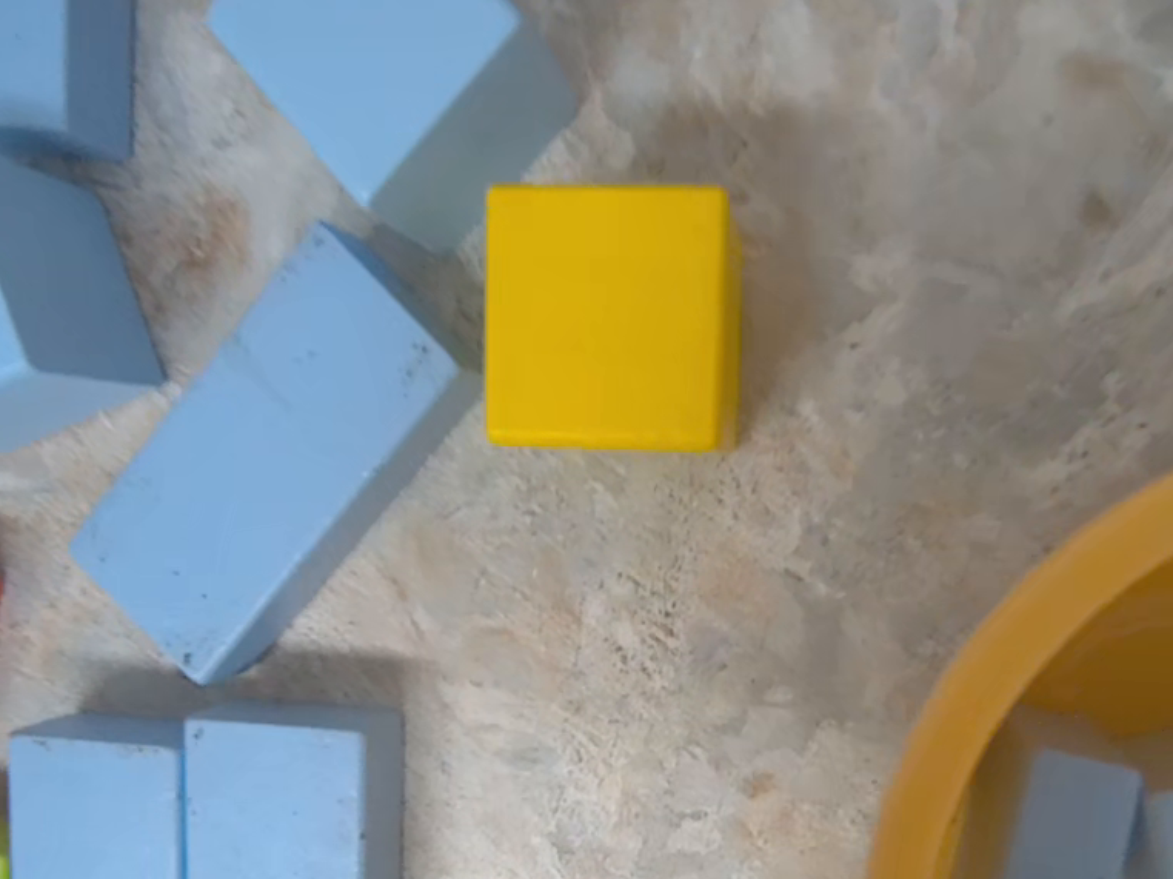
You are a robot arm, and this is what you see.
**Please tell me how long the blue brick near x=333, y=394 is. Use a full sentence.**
Based on the photo, the length of the blue brick near x=333, y=394 is estimated at 0.061 m.

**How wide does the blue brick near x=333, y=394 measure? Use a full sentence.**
The breadth of the blue brick near x=333, y=394 is about 0.032 m.

